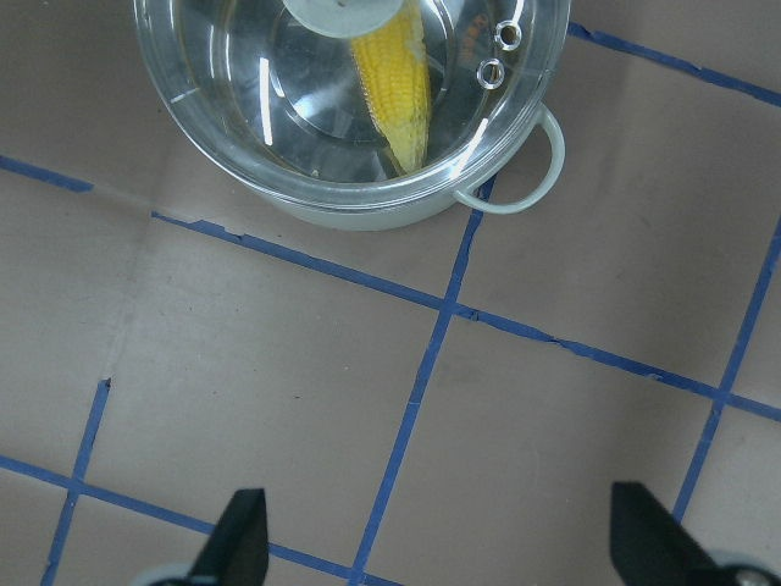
Based on the wrist camera, what up or down move of the end effector aligns it with the corn at (388,54), in centimetres?
18.5 centimeters up.
Along the gripper's pointing direction, how far is the fingertip plane from the corn at (388,54), in centimetres?
22.0 centimeters.
Relative to where the hand is now, is the corn at (388,54) left or right?
Left.
